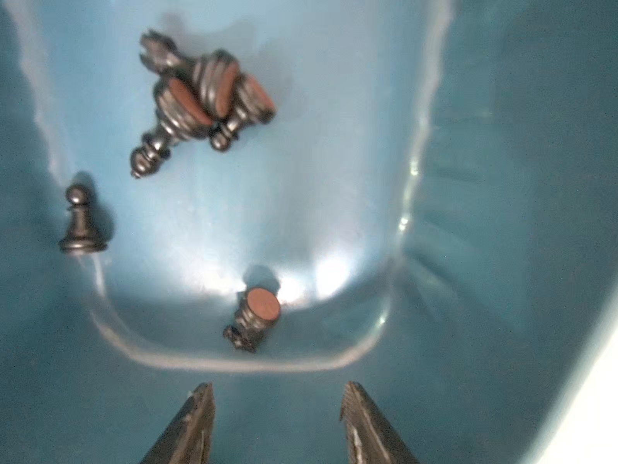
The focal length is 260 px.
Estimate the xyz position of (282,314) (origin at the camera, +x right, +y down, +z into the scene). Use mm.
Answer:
(-14, 38, 125)

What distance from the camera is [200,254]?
0.111 m

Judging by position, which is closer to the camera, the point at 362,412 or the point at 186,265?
the point at 362,412

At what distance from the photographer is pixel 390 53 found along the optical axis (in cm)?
10.0

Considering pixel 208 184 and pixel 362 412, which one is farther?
pixel 208 184

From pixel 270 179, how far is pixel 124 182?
6.0cm

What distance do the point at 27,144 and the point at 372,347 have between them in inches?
6.77

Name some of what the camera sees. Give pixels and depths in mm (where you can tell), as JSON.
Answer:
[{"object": "lone pawn", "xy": [82, 224], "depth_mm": 101}, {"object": "teal tray", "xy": [522, 201]}]

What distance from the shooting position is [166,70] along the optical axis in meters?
0.090

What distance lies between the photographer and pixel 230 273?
11.6 cm

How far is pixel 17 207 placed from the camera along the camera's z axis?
9.6 centimetres

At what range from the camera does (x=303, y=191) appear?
11.0 cm

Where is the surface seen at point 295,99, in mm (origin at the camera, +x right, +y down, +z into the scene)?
(-6, -45, 100)

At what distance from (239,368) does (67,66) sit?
0.452ft

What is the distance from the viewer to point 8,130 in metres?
0.088

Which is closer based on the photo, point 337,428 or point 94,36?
point 94,36

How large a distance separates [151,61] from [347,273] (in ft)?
0.360

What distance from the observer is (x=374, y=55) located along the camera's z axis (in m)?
0.100
